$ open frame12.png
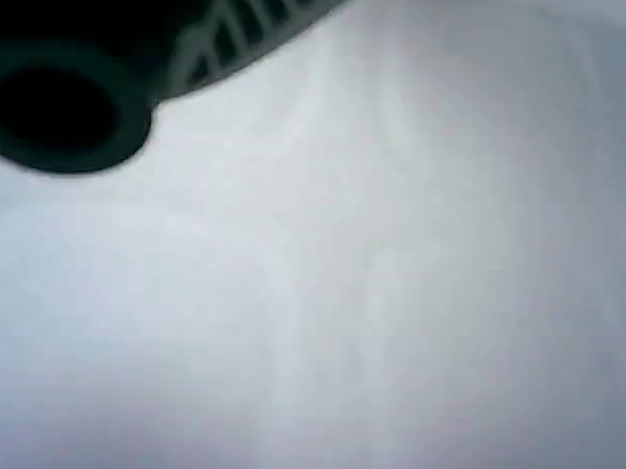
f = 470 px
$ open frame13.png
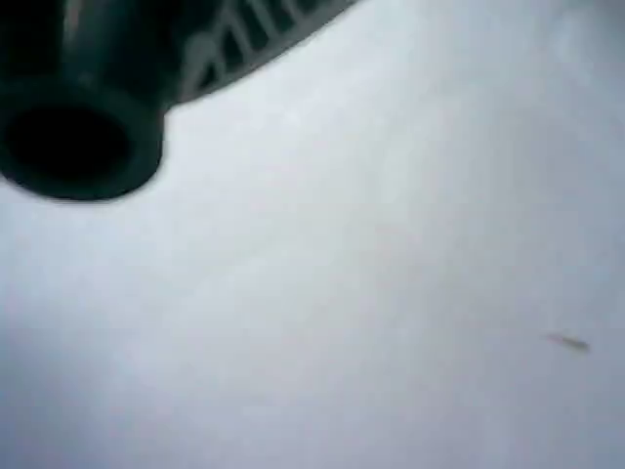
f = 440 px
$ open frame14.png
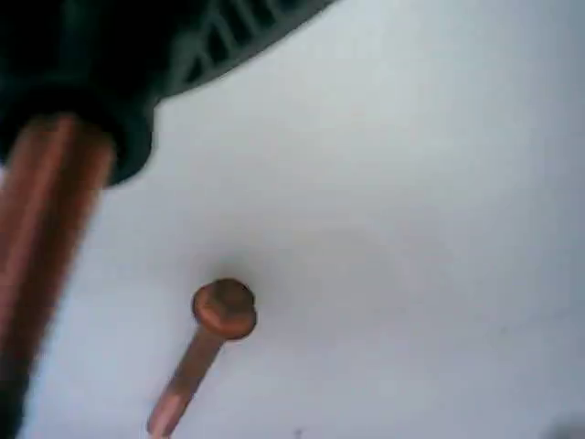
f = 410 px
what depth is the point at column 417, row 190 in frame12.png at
Approximately 0.192 m
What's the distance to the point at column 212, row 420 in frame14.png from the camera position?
Approximately 0.209 m
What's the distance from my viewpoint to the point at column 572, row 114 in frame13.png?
Approximately 0.163 m
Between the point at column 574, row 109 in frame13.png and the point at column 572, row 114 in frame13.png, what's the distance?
Approximately 0.002 m
